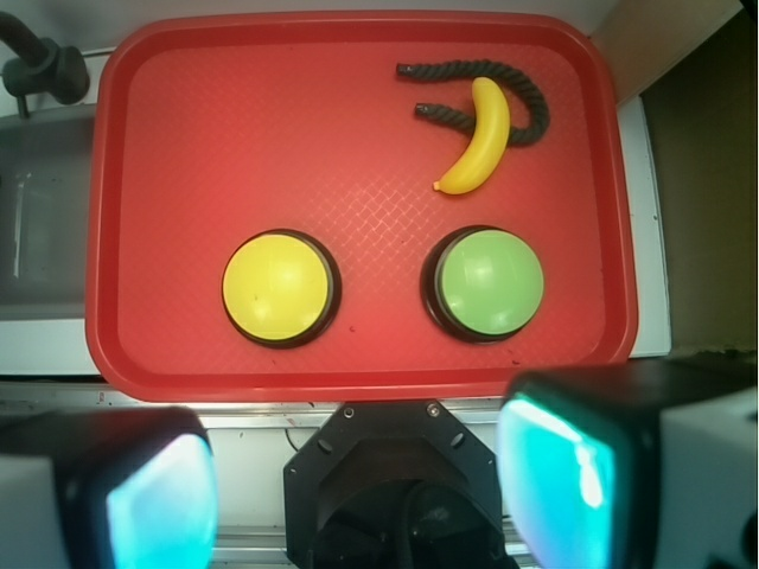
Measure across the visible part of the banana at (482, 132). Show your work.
Real size ≈ 8.2 cm
Edge pixels: (458, 194), (500, 88)
Apparent size = √((500 - 458)² + (194 - 88)²) = 114 px
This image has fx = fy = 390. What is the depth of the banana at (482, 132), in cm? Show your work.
Distance from the camera = focal length × real size / apparent size = 390 × 8.2 / 114 = 28.1 cm
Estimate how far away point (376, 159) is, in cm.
30.8
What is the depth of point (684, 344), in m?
0.292
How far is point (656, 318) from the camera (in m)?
0.305
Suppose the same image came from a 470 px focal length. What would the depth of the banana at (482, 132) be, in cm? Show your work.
Distance from the camera = focal length × real size / apparent size = 470 × 8.2 / 114 = 33.8 cm
